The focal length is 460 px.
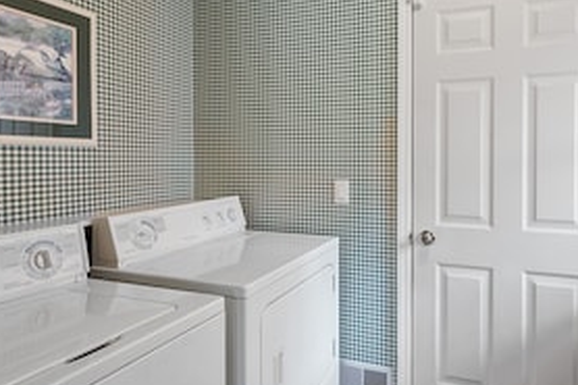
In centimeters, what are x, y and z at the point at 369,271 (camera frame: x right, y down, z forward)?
(40, 36, 211)

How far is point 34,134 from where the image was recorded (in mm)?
1788

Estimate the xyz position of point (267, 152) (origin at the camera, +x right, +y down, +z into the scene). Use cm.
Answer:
(-8, -21, 231)

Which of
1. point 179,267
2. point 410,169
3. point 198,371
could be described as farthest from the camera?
point 410,169

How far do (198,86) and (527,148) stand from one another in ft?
5.49

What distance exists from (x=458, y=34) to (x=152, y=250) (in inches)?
58.5

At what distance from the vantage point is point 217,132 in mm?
2466

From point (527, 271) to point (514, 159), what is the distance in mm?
460

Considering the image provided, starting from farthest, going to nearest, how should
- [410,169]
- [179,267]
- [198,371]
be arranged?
[410,169] → [179,267] → [198,371]

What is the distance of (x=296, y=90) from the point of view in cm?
220

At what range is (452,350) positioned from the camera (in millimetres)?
1945

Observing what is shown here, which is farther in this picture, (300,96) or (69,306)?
(300,96)

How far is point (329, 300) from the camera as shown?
1999mm

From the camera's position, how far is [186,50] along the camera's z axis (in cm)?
245

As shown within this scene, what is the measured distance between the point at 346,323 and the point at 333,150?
82 centimetres

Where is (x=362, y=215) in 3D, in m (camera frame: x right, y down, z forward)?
(0.37, 0.10, 2.10)

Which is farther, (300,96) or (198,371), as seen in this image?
(300,96)

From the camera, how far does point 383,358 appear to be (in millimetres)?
2108

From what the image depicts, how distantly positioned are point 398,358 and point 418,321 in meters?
0.20

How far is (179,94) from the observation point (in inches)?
95.6

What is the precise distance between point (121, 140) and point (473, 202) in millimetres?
1554

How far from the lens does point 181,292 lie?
4.55ft
